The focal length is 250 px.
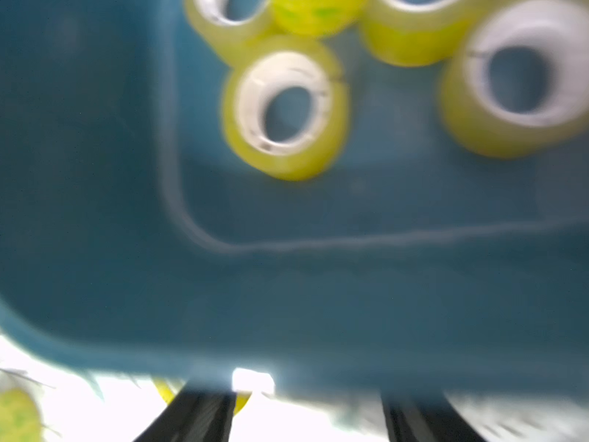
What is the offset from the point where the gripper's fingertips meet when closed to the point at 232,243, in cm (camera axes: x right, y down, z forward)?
(-3.4, -4.0, 1.7)

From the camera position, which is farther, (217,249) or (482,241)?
(217,249)

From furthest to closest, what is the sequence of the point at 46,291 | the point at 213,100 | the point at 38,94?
1. the point at 213,100
2. the point at 38,94
3. the point at 46,291

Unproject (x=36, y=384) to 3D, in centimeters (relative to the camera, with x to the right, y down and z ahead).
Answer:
(-14.3, 8.5, 14.7)

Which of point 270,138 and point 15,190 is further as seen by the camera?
point 270,138

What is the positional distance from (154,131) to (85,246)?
6.2 cm

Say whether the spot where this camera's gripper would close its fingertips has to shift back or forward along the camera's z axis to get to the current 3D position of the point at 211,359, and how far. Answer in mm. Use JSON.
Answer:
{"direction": "back", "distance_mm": 49}

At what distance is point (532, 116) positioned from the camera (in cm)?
7.1

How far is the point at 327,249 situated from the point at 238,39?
0.279ft

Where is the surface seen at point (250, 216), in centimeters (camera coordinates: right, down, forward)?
(-1.9, -0.2, 11.2)

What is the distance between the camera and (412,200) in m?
0.10

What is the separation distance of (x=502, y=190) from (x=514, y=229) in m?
0.01

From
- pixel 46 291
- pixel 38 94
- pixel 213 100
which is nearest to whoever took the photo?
pixel 46 291

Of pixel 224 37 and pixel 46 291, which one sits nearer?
pixel 46 291

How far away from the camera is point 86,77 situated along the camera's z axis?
100mm

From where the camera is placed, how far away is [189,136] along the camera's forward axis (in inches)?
4.74

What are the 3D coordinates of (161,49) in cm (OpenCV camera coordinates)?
(-6.5, -7.9, 12.4)

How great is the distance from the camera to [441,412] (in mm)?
61

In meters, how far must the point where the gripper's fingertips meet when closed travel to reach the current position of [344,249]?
0.04

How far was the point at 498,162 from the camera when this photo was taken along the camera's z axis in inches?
3.42

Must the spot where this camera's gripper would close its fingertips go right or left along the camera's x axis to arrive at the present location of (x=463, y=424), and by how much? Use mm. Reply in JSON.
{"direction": "right", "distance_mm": 35}

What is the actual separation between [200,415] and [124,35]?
14.4 cm

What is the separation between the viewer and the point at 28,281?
0.213 feet

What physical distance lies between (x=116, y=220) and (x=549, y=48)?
15.9cm

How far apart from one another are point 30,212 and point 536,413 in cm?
17.7

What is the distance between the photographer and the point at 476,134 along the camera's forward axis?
3.06 inches

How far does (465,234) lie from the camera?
0.09 meters
